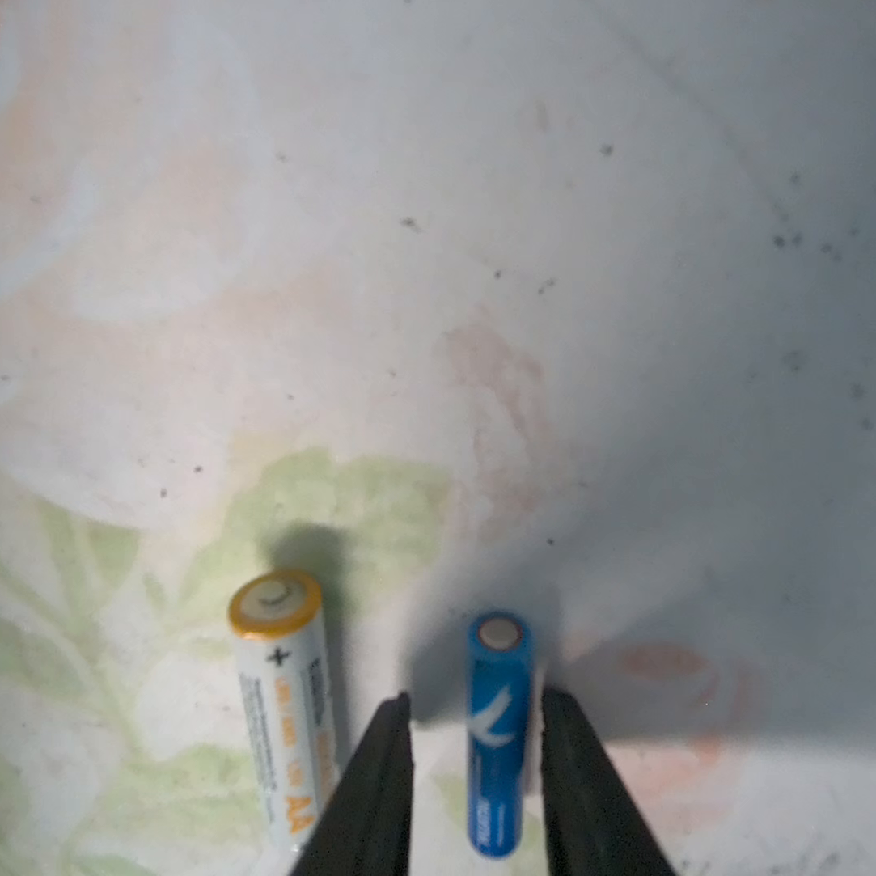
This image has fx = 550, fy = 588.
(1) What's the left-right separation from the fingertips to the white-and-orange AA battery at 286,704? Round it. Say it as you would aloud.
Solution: Left: three centimetres.
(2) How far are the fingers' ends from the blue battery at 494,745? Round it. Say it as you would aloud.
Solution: One centimetre.
